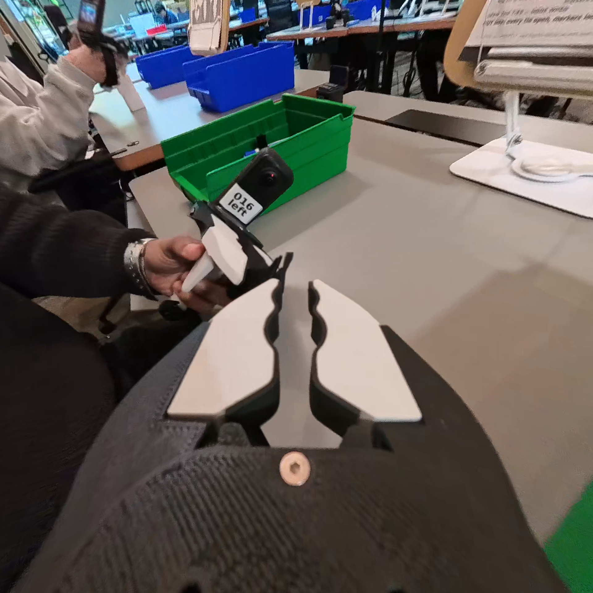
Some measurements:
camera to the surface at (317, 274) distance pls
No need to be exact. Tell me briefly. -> 0.33 meters or so.
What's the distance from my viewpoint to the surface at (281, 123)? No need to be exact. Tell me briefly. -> Roughly 0.55 meters from the viewpoint.
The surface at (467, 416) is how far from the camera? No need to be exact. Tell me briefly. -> Roughly 0.07 meters from the viewpoint.
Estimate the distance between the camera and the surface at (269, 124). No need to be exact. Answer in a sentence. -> It's 0.54 meters away.
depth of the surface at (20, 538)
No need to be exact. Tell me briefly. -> Around 0.16 meters.
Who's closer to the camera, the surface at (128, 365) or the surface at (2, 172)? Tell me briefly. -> The surface at (128, 365), it seems.
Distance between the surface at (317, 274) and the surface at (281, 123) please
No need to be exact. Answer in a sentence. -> It comes to 0.42 meters.
